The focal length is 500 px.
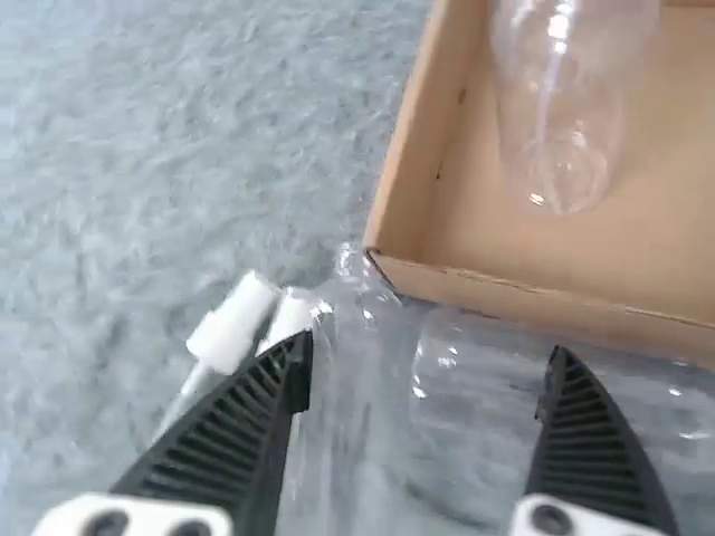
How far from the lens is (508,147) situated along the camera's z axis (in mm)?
220

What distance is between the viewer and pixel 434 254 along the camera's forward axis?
216mm

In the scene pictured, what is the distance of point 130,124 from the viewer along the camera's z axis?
28.9 cm

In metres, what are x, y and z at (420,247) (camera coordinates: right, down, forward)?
(0.023, -0.009, 0.218)

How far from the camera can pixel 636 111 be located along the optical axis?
212mm

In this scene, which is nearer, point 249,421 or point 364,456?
point 249,421

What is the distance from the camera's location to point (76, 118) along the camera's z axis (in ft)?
0.998

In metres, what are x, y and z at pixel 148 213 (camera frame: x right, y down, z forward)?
(-0.114, -0.029, 0.263)

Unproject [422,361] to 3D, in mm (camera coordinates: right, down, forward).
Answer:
(22, 36, 198)

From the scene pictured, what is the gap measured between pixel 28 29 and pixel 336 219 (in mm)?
297

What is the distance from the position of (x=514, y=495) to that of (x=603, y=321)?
0.067 metres

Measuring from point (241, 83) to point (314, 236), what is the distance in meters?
0.105

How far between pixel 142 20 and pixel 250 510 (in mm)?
328

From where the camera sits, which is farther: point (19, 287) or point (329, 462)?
point (19, 287)

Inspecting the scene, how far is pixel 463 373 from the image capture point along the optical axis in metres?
0.192

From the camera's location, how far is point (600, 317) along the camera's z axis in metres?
0.162

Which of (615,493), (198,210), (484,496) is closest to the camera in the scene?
(615,493)

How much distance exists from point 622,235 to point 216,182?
0.189 metres

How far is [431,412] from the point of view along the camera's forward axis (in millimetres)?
192

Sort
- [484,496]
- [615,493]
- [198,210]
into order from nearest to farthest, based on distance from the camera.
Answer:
1. [615,493]
2. [484,496]
3. [198,210]

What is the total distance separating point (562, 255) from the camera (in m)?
0.201

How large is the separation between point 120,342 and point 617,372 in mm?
216

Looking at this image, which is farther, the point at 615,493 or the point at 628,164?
the point at 628,164
